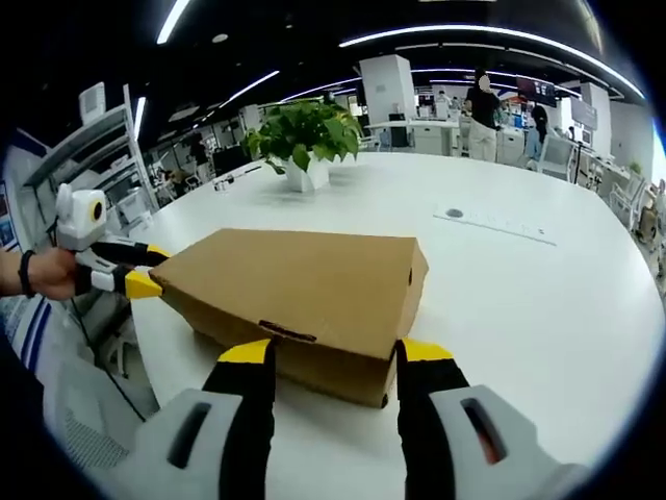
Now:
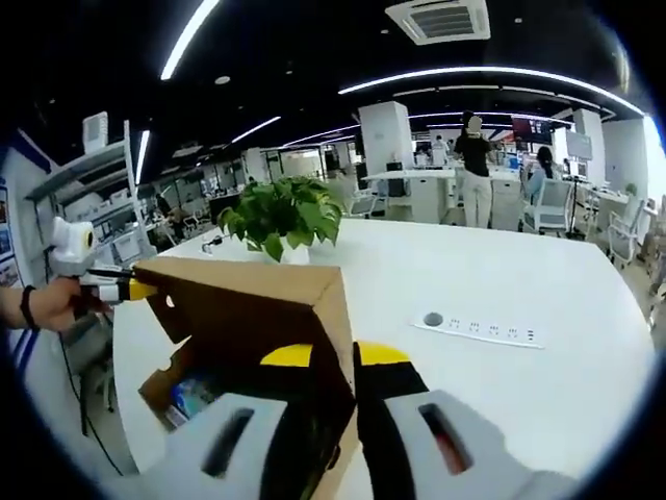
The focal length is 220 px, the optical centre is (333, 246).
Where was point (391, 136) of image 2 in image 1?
[393, 89]
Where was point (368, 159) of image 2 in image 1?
[370, 111]
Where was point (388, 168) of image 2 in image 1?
[391, 118]
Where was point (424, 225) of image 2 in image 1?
[435, 156]
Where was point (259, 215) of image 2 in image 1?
[285, 132]
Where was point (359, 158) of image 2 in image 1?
[360, 110]
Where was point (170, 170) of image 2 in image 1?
[166, 135]
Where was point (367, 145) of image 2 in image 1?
[369, 97]
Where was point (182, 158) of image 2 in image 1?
[179, 122]
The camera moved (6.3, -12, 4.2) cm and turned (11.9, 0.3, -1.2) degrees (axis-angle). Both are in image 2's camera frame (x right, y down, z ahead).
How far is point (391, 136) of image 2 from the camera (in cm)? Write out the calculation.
Same point in image 1: (393, 89)
Lens distortion: too large to triangulate
Depth: about 468.4 cm
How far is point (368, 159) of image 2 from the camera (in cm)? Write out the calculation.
Same point in image 1: (370, 111)
Lens distortion: too large to triangulate
Depth: about 523.4 cm
